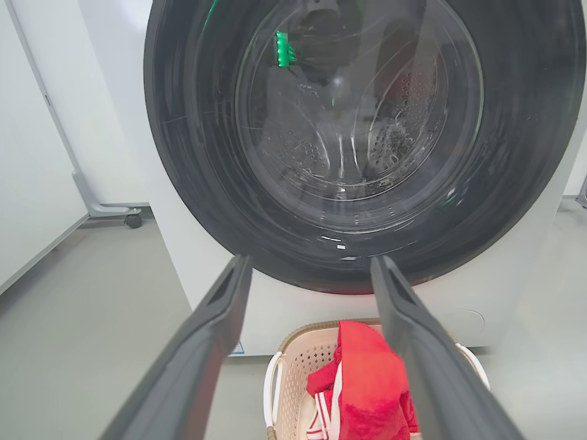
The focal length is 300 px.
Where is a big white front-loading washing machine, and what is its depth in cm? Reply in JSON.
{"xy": [348, 126], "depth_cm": 39.2}
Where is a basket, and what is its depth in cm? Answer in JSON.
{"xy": [305, 353], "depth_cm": 49.9}
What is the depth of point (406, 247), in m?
0.403
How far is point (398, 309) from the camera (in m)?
0.078
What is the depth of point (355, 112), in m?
0.382
